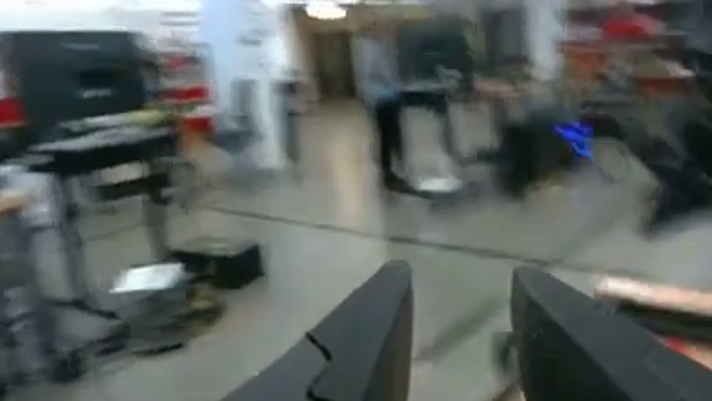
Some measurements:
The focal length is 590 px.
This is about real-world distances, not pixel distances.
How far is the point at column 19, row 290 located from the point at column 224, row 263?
~1131mm
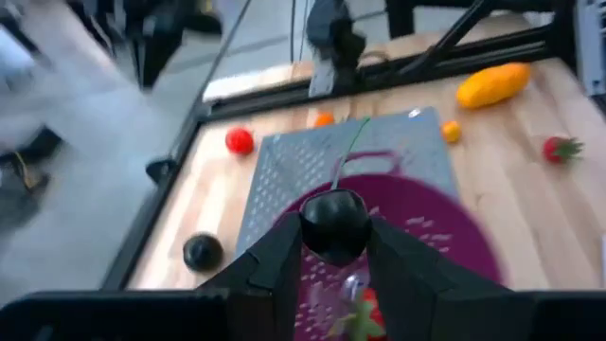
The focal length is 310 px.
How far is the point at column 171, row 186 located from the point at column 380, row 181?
~512mm
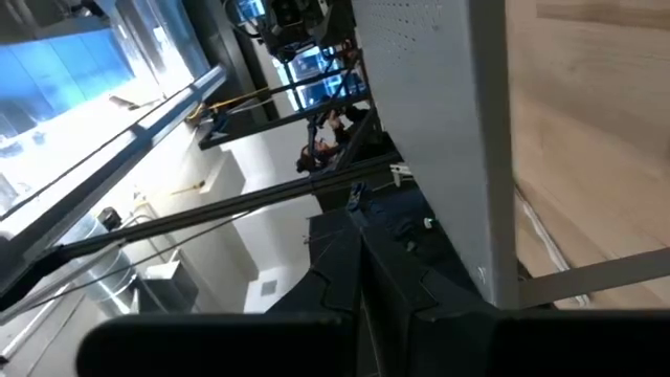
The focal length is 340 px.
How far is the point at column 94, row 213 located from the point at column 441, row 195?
~3100mm
